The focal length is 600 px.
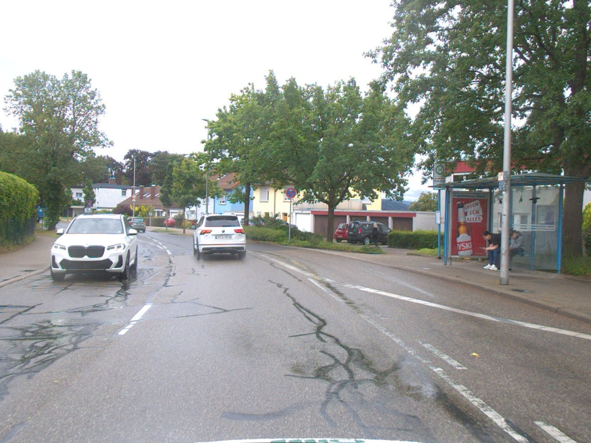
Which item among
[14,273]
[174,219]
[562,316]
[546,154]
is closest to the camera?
[562,316]

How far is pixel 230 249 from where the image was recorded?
21183 millimetres

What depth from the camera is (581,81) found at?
16.4 m

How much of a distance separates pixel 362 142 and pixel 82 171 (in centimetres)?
2427

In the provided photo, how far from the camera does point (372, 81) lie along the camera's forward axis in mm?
15816

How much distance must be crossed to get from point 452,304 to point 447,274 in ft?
13.0

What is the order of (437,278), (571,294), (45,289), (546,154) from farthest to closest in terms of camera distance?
(546,154)
(437,278)
(45,289)
(571,294)

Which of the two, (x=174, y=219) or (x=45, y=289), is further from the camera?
(x=174, y=219)

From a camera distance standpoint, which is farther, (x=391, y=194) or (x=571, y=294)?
(x=391, y=194)

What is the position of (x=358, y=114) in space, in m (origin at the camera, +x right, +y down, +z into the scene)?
(4.05, -6.53, 38.42)

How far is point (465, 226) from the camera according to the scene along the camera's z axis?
61.7ft

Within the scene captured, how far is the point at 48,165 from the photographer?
154 feet

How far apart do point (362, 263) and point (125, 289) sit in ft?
25.8

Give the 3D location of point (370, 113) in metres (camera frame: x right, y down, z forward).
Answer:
(4.04, -5.51, 32.07)

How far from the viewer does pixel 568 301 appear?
1011 centimetres

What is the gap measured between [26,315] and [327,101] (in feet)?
94.7

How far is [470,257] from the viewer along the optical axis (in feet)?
65.7

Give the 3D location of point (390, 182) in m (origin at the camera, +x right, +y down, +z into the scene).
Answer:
(5.88, -2.29, 37.14)

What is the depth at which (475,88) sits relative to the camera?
18072 millimetres

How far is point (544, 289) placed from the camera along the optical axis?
1190 cm

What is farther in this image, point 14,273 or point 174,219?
point 174,219

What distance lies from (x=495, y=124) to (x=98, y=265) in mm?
14273

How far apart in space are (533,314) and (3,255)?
1978 centimetres
